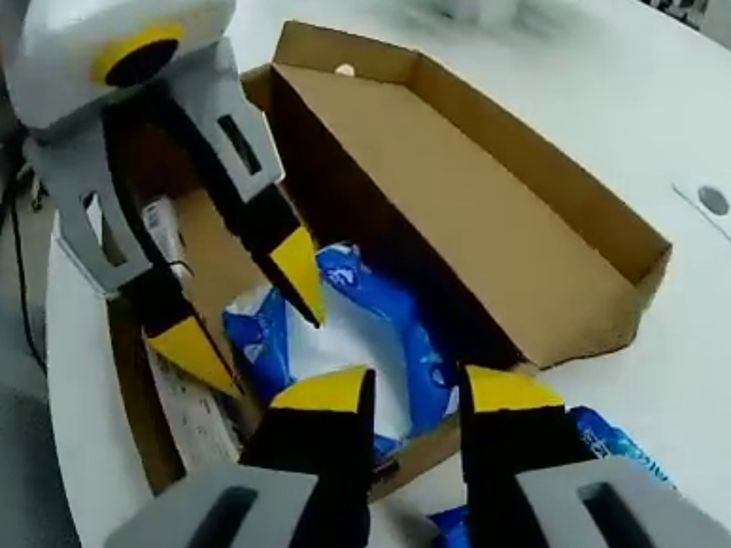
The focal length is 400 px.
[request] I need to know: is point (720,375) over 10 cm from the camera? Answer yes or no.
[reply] Yes.
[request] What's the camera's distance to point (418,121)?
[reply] About 30.8 cm.
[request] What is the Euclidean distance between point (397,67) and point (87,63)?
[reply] About 33.9 cm.
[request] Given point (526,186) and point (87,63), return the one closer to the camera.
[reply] Point (87,63).
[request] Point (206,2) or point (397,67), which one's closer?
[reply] Point (206,2).
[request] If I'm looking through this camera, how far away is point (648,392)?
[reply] About 20.0 cm.
